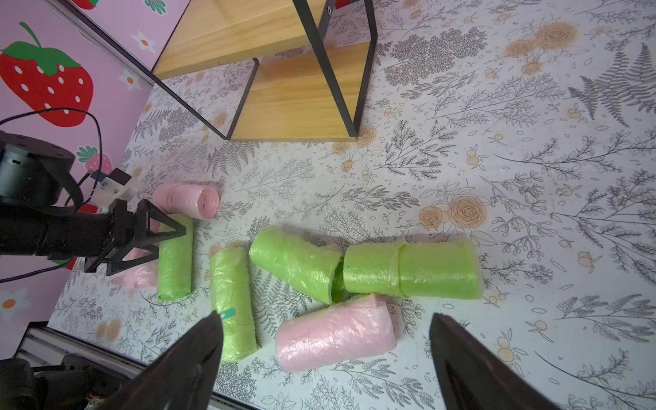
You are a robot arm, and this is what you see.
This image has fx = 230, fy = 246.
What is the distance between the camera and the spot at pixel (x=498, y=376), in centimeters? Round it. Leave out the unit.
6
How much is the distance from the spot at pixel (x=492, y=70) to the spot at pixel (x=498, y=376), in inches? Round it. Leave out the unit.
16
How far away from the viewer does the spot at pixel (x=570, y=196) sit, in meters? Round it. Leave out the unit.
0.25
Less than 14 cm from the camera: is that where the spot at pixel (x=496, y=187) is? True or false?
False.
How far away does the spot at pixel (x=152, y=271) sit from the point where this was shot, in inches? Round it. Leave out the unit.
16
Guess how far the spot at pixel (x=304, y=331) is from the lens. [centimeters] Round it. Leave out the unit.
26
